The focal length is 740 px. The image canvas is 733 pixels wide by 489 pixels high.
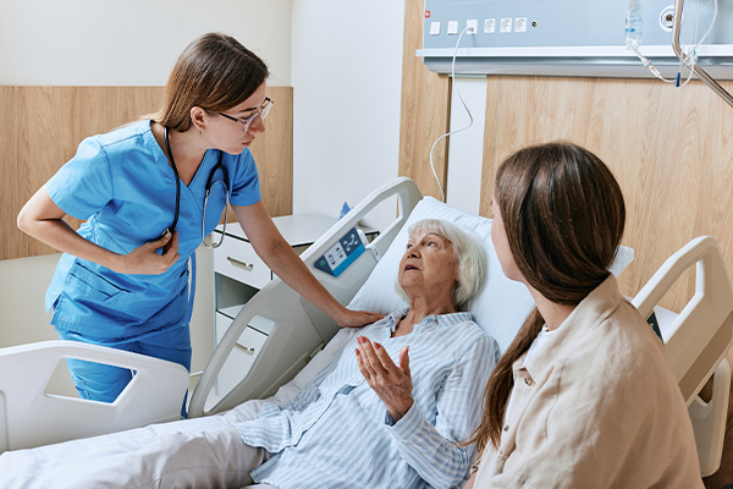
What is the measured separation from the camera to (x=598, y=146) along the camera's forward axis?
2.25 meters

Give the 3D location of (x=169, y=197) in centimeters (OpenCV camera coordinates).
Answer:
(-52, -12, 197)

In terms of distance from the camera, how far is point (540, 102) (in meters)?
2.39

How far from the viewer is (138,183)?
1915mm

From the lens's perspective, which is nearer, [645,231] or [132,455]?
[132,455]

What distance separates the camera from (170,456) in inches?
68.2

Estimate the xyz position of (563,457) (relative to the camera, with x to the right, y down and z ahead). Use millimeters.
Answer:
(258, 278, 970)

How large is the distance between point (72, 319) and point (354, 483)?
895 millimetres

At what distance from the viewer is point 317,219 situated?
11.7ft

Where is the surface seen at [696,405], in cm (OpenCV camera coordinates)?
(90, 44, 203)

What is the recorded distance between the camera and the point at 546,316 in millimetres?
1150

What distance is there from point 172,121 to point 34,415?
0.80m

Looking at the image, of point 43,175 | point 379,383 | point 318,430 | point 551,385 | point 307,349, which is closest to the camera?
point 551,385

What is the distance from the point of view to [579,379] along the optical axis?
3.23ft

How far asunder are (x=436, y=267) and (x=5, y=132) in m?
1.90

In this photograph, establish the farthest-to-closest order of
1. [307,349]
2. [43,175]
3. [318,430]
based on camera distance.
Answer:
[43,175], [307,349], [318,430]

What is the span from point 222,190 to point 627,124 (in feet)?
3.89

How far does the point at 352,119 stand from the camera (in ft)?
10.9

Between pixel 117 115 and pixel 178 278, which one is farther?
pixel 117 115

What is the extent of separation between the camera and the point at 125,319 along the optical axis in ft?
6.82

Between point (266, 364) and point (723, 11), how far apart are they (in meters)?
1.56

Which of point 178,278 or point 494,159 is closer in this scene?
point 178,278

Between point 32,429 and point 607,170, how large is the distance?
1487mm
